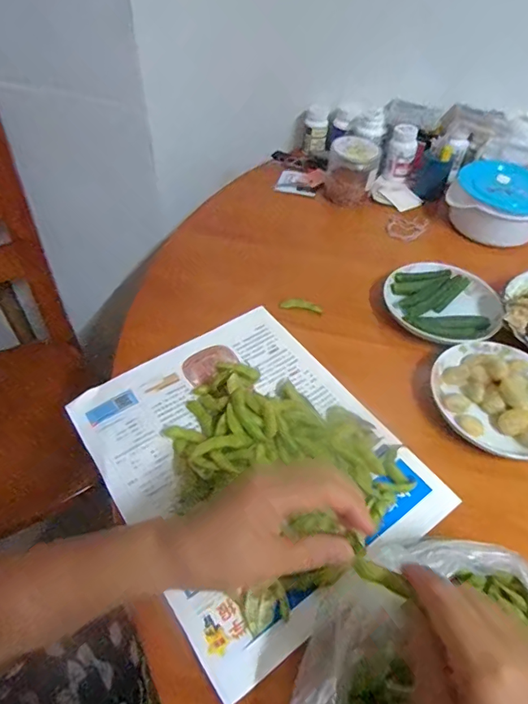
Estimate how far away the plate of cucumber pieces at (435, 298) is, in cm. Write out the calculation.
Edge pixels: (382, 290), (504, 317)
Real size ≈ 17.1 cm
Size in the image = √((504 − 382)² + (317 − 290)²) = 125 px
Focal length ≈ 450 px
Depth = focal length × real size ÷ size in the image = 450 × 17.1 ÷ 125 = 61.6 cm
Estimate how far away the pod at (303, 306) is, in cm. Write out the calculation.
Edge pixels: (280, 303), (322, 310)
Real size ≈ 5.9 cm
Size in the image = √((322 − 280)² + (310 − 303)²) = 43 px
Depth = focal length × real size ÷ size in the image = 450 × 5.9 ÷ 43 = 61.7 cm
